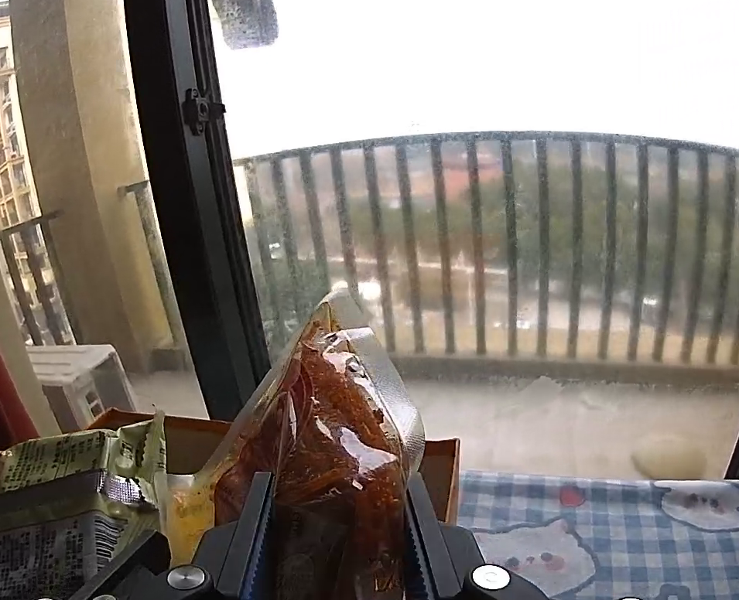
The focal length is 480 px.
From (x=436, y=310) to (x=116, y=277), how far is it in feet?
6.829

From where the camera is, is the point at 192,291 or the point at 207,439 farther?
the point at 192,291

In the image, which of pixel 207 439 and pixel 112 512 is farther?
pixel 207 439

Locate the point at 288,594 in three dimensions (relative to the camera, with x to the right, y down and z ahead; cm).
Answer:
(-1.8, 6.6, 9.1)

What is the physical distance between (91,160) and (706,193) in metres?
2.375

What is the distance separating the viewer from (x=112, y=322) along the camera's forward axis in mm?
2268

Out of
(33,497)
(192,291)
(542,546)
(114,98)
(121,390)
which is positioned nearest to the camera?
(33,497)

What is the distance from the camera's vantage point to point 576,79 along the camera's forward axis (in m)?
0.445

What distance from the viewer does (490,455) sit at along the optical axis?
639 millimetres

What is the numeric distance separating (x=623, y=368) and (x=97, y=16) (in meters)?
2.451

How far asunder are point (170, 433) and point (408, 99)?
1.384 feet

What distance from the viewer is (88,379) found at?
53.14 inches

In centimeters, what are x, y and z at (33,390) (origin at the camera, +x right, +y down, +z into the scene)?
(-90.2, 21.6, 103.4)

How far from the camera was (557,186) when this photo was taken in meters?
0.496

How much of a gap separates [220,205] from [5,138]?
2424 millimetres

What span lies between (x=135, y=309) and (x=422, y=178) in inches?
85.53

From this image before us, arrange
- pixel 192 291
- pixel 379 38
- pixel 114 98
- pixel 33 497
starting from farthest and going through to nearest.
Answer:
1. pixel 114 98
2. pixel 192 291
3. pixel 379 38
4. pixel 33 497

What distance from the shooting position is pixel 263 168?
22.83 inches

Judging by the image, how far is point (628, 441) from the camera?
1.861ft

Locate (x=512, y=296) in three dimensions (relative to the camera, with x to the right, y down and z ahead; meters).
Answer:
(0.172, -0.007, 0.556)

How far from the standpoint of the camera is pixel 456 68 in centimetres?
47.9

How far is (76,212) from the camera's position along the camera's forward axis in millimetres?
2089

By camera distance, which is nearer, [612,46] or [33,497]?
[33,497]
